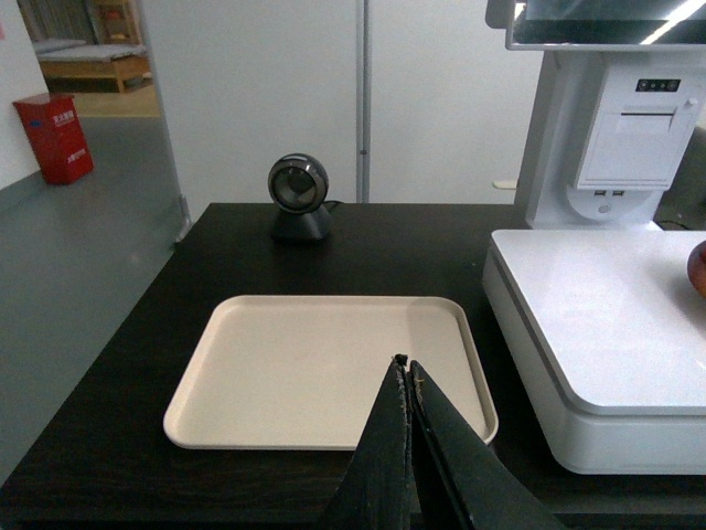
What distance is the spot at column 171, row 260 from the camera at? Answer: 67.2cm
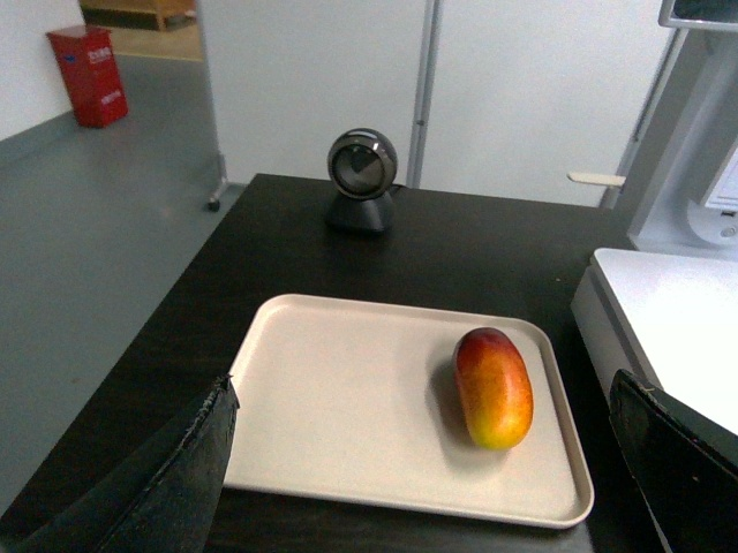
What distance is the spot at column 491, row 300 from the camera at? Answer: 54.8cm
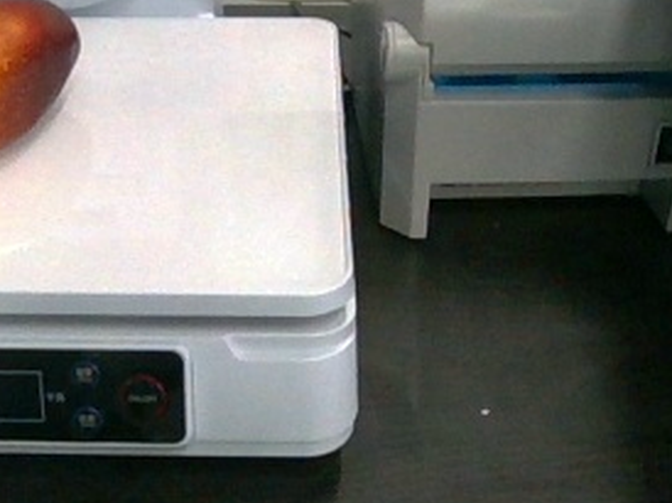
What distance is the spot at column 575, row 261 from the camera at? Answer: 53.6cm
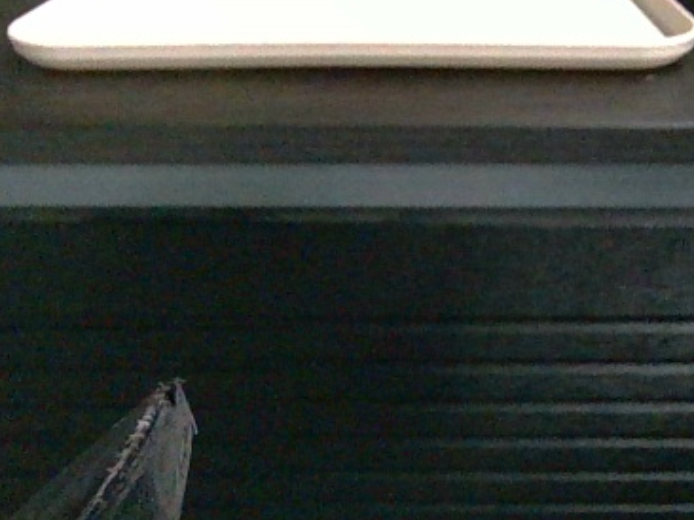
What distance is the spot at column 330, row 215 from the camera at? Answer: 30.3cm
